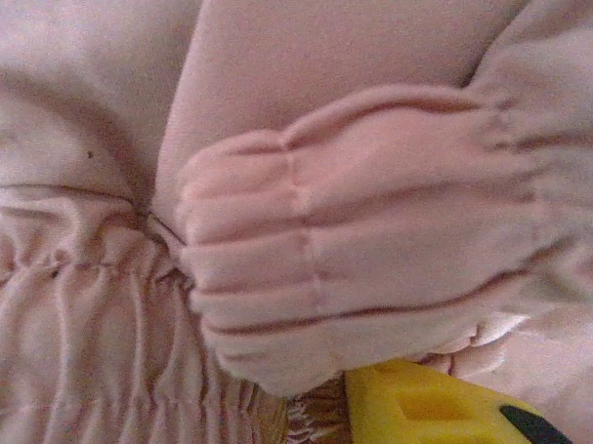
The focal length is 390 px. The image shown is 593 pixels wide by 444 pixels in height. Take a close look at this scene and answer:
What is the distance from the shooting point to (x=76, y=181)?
72mm

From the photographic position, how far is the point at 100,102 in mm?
72

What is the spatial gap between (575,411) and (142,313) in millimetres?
134

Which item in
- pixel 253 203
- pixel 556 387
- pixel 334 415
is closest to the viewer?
pixel 253 203

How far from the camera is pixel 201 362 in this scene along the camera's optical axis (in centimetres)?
6.8

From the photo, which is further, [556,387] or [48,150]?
[556,387]

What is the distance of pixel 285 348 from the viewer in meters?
0.061

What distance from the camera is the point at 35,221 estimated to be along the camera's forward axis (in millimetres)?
67

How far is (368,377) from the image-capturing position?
0.073 metres

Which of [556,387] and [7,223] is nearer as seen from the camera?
[7,223]

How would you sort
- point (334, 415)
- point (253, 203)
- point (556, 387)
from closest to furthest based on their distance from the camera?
point (253, 203), point (334, 415), point (556, 387)

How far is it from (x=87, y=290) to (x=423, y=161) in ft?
0.193

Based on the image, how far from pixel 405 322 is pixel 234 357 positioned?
2.8 cm

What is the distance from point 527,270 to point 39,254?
82 mm

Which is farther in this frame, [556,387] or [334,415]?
[556,387]

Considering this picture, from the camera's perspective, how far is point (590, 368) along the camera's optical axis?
0.114 meters

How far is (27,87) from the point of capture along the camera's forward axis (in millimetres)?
69

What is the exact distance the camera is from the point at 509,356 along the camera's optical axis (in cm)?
10.8

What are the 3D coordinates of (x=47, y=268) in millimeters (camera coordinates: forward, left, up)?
(65, 43, -8)

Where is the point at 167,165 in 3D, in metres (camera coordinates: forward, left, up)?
(0.073, 0.025, 0.011)

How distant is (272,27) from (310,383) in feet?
0.204

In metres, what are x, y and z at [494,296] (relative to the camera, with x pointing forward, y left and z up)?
(0.061, -0.032, -0.012)

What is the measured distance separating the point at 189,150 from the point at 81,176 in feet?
0.070
